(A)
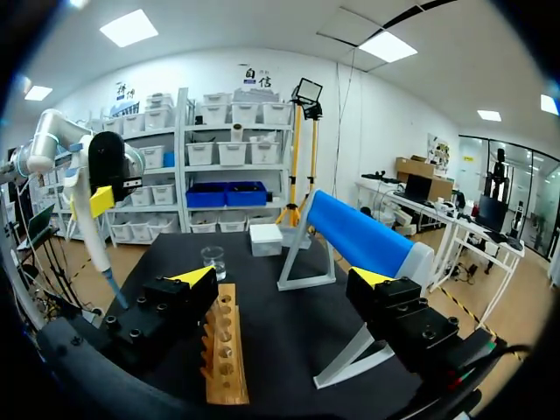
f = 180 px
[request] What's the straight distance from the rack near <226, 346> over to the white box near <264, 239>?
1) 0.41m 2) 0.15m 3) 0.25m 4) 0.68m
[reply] 1)
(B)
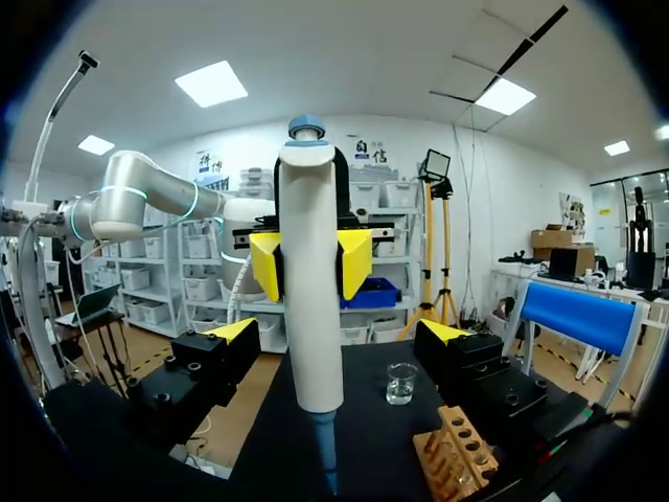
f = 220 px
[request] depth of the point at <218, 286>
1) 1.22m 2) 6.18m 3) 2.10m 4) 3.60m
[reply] 3)
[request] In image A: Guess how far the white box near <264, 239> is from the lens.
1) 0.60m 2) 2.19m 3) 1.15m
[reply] 1)
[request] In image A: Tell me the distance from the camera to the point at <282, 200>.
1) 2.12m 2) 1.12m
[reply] 1)
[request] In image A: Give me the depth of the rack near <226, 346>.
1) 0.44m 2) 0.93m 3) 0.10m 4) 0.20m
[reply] 4)
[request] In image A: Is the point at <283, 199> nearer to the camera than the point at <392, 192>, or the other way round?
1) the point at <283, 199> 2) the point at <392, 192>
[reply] 2)
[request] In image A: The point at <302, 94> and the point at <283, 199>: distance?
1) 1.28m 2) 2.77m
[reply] 1)
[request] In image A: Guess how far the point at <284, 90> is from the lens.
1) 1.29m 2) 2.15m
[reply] 2)
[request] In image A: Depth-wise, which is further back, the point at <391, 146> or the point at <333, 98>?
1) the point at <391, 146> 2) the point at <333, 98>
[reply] 1)
